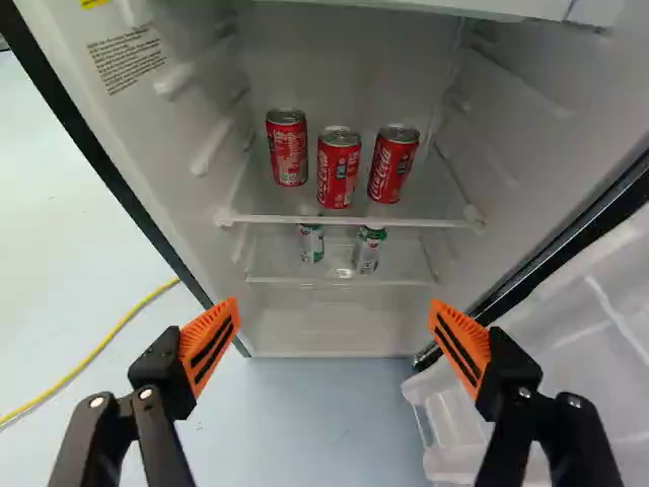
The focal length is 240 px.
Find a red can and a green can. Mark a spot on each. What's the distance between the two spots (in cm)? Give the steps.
Red can: at (398, 141), depth ≈ 31.2 cm
Green can: at (370, 237), depth ≈ 43.1 cm
Difference across the image ≈ 11.8 cm
Depth difference = 43.1 − 31.2 = 11.9 cm
Distance = √(difference across the image² + depth difference²) = √(11.8² + 11.9²) = 16.8 cm
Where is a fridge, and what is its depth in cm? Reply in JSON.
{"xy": [523, 93], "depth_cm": 28.8}
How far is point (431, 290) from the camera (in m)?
0.528
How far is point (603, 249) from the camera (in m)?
0.166
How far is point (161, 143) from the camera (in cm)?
22.6
